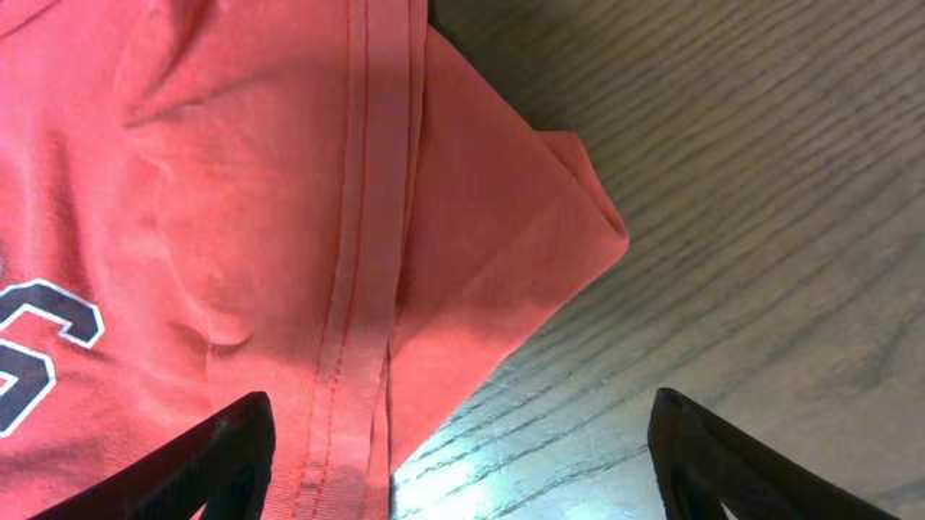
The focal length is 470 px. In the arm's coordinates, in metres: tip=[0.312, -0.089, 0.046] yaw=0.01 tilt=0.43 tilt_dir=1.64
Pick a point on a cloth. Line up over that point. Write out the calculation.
Cloth: at (304, 230)
Going straight down, the gripper lands at: (463, 365)
Offset right in the image ≈ -0.052 m
Offset up in the image ≈ 0.044 m
Image right, in the arm's axes = (cos(yaw), sin(yaw)) = (cos(0.01), sin(0.01)) = (1.000, 0.010)
Image up, in the arm's axes = (-sin(yaw), cos(yaw)) = (-0.010, 1.000)
Move = offset right * image right + offset up * image up = -0.052 * (1.000, 0.010) + 0.044 * (-0.010, 1.000) = (-0.052, 0.043) m
Target = tip + move = (0.312, -0.089) + (-0.052, 0.043) = (0.260, -0.046) m
Distance to move = sqrt((-0.052)^2 + 0.043^2) = 0.067 m
Lined up before moving (within 0.02 m)? 0.067 >= 0.02, so no
